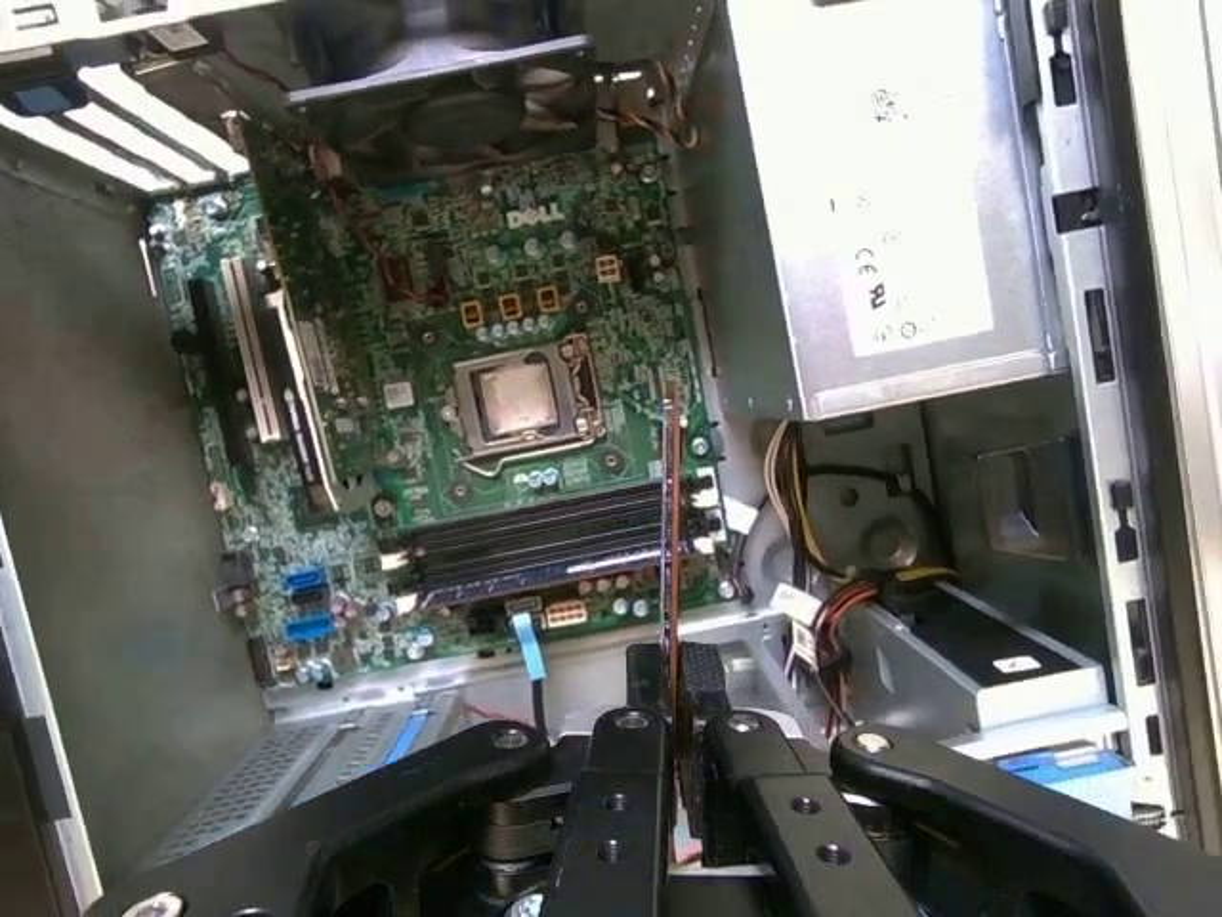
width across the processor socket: 6.7 centimeters
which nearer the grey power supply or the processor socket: the grey power supply
